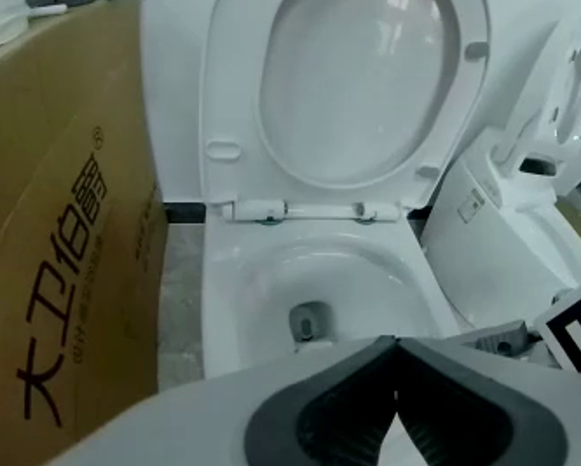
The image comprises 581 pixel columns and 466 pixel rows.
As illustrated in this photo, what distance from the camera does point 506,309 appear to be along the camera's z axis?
0.574 m

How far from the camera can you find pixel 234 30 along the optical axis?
0.224 metres

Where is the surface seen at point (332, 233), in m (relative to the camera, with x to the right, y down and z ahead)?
(0.068, 0.000, 0.436)

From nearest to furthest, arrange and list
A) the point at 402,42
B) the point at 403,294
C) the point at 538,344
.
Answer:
the point at 538,344 → the point at 402,42 → the point at 403,294

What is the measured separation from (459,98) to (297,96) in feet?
0.718

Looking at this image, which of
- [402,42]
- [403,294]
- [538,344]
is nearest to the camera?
[538,344]

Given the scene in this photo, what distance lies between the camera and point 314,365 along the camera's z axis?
0.084 metres

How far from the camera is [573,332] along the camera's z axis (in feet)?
0.278

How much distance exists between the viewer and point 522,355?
145 mm

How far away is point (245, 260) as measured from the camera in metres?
0.388

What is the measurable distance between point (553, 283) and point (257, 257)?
2.208 ft

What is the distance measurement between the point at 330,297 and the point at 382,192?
248 mm

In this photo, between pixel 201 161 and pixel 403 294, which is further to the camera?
pixel 403 294

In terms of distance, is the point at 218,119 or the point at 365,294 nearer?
the point at 218,119

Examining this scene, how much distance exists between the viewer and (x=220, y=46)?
234mm

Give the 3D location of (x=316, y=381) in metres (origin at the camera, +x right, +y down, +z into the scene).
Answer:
(0.005, 0.044, 0.074)

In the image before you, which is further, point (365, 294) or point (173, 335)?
point (173, 335)

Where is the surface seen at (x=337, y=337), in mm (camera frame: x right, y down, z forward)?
(85, 212, 514)

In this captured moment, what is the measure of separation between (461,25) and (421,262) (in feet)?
1.214

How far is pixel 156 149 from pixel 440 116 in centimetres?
65.9

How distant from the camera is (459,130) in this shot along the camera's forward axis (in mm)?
313

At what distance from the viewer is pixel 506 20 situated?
15.11 inches

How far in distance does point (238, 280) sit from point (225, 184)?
0.126 meters
